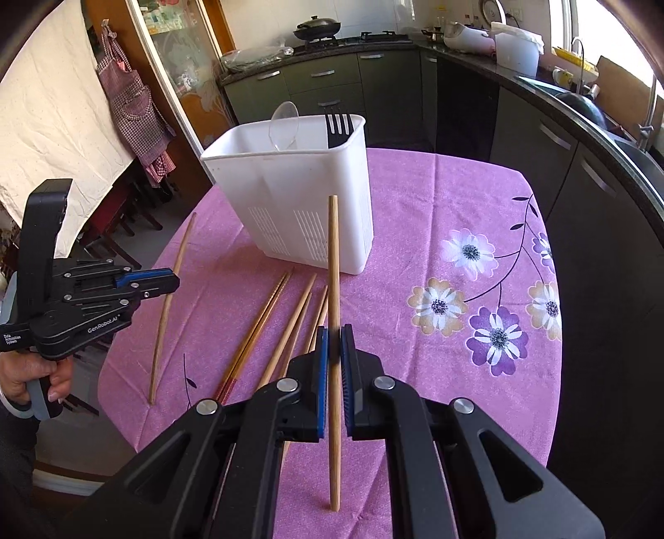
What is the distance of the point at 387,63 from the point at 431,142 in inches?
24.30

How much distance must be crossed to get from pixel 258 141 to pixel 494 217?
307 mm

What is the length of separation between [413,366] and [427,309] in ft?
0.196

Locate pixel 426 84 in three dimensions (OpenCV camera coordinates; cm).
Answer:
(60.1, -117.8, 118.3)

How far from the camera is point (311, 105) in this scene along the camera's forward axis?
4.660ft

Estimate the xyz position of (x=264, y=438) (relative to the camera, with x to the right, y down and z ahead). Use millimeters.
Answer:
(-18, 45, 57)

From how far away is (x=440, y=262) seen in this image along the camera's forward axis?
0.268 meters

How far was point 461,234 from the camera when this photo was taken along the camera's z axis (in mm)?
284

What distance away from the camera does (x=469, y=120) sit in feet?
2.858

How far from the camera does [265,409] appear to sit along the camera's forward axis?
0.224 ft

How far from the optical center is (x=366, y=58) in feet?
3.700

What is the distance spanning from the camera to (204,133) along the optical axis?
1.130 meters

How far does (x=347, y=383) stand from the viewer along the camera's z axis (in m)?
0.083

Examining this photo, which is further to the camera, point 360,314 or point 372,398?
point 360,314

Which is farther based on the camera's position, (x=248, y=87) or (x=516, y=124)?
(x=248, y=87)

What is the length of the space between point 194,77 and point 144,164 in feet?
1.883

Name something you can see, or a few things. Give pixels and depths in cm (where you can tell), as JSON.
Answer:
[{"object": "white slotted utensil holder", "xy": [290, 199], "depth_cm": 20.4}, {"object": "sink counter", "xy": [530, 88]}, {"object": "black fork", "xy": [338, 128], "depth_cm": 18.9}, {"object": "pink flowered tablecloth", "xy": [456, 199], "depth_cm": 31.8}, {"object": "wok", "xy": [316, 28]}, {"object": "clear spoon", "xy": [284, 124]}]

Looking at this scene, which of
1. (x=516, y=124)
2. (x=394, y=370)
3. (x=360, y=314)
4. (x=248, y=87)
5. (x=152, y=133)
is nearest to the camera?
(x=394, y=370)
